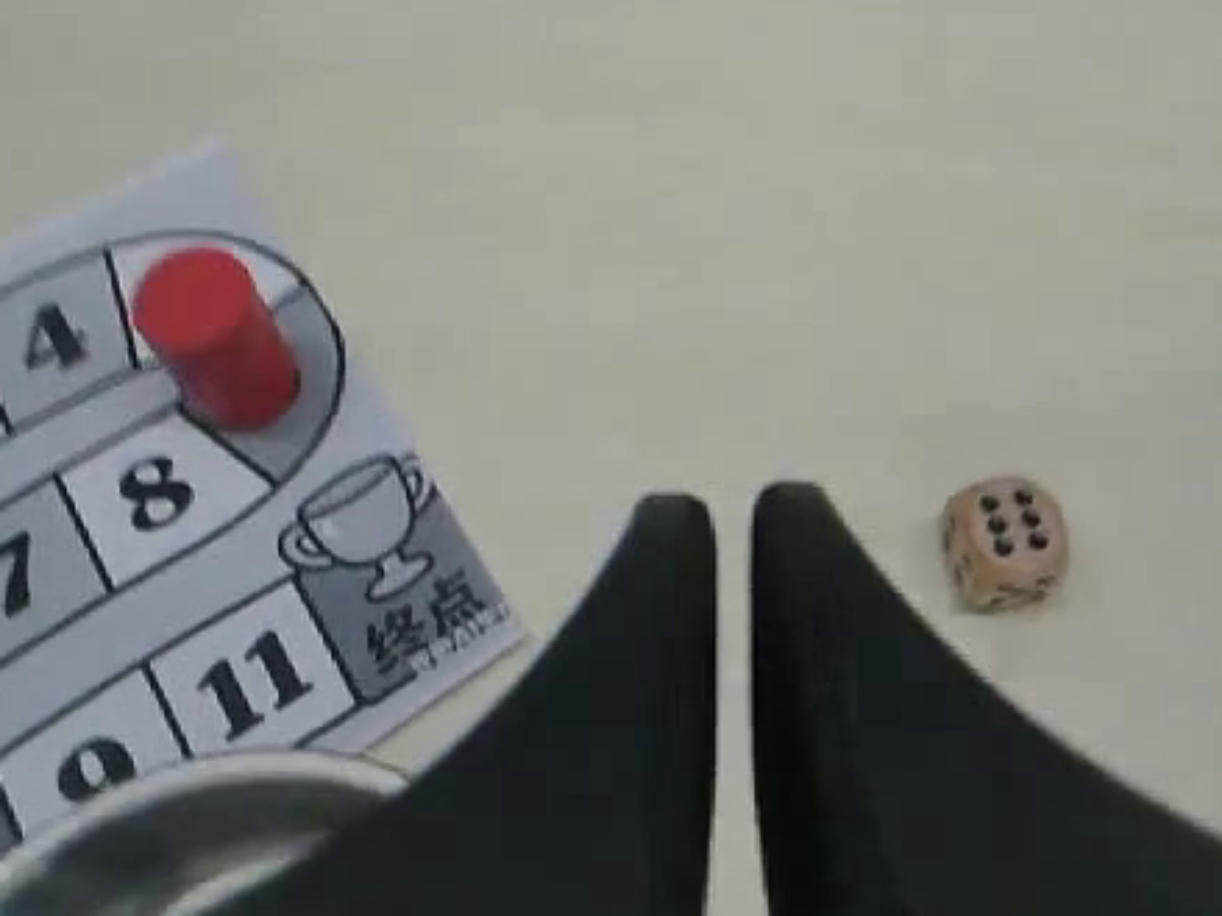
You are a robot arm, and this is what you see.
Question: Depth estimate for the die, please. I need it in inches.
Answer: 15 inches

